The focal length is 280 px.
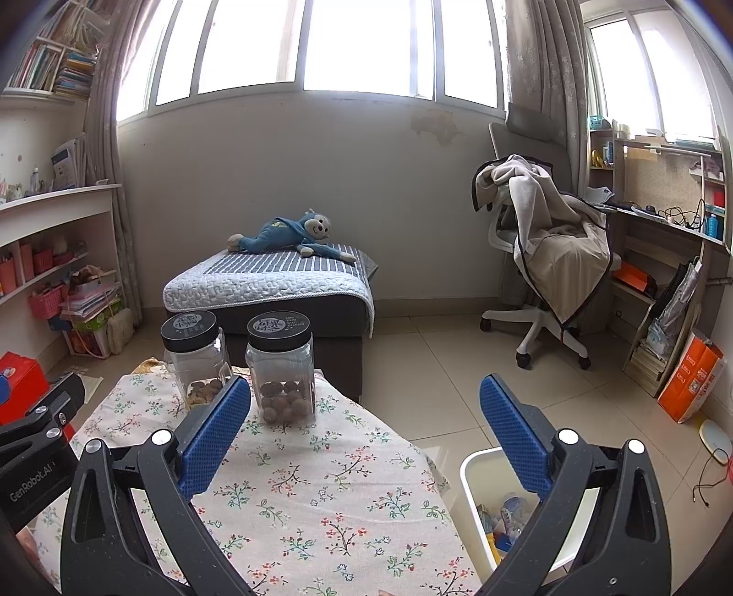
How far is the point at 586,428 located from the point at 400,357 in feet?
2.453

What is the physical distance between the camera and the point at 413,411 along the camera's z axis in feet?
2.594

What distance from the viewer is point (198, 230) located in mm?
1084

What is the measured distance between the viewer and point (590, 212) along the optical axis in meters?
0.857

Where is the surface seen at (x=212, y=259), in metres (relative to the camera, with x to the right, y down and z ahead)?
(-0.505, -0.133, 0.825)

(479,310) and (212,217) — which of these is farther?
(479,310)

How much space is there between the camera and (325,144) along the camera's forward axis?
3.461 feet

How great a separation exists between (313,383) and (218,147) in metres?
1.115

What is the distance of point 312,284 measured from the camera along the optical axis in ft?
2.140

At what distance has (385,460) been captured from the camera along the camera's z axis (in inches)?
13.66

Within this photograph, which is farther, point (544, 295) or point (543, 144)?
point (543, 144)

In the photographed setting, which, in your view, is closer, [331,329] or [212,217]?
[331,329]

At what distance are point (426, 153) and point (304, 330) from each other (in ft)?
3.574

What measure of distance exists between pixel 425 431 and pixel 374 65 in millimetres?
1488

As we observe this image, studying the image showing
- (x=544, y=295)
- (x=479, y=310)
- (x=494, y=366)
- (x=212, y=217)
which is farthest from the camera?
(x=479, y=310)

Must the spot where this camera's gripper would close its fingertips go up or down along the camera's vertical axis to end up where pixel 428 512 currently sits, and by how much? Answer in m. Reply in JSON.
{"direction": "down", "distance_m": 0.220}

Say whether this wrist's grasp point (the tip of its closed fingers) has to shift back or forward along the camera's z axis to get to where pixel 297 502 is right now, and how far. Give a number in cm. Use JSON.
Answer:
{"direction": "forward", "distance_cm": 14.6}

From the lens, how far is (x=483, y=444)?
65.3 centimetres

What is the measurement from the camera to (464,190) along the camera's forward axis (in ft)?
4.009

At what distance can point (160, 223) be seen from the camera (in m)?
1.029

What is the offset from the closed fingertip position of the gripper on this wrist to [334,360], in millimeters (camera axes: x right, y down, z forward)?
(-85, 121, 593)

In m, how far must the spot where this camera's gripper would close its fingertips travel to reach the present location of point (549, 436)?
0.085

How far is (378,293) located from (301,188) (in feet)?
1.960

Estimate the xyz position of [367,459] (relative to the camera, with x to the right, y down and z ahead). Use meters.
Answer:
(0.001, 0.221, 0.350)

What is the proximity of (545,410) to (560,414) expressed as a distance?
6.0 cm

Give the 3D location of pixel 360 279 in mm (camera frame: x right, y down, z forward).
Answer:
(-16, -53, 733)

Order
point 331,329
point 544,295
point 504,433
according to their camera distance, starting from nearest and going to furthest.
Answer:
point 504,433 → point 331,329 → point 544,295
